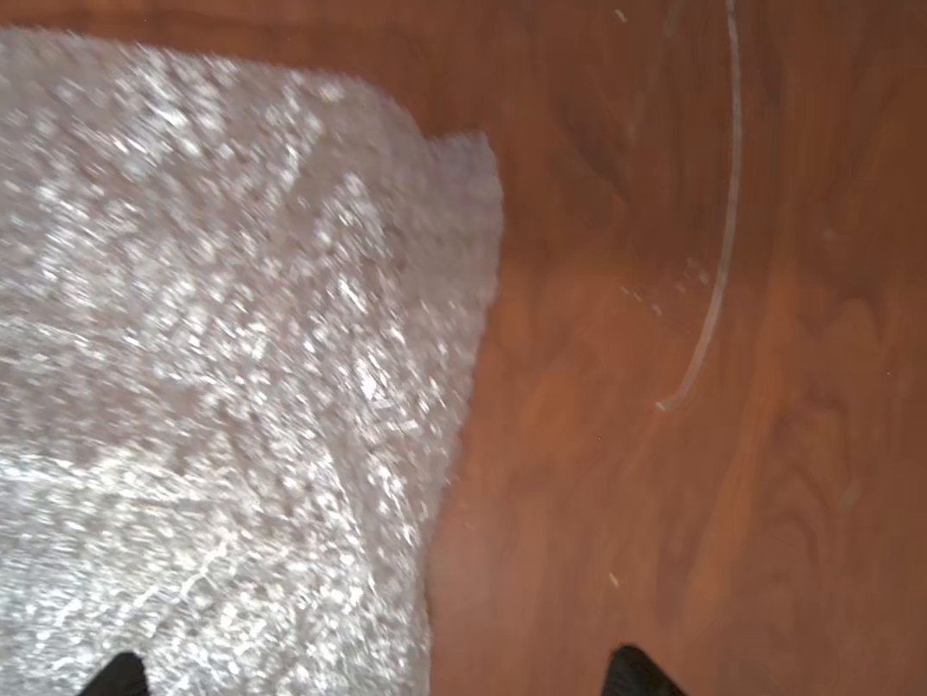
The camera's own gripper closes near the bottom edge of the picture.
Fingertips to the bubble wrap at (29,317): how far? 15.0 cm
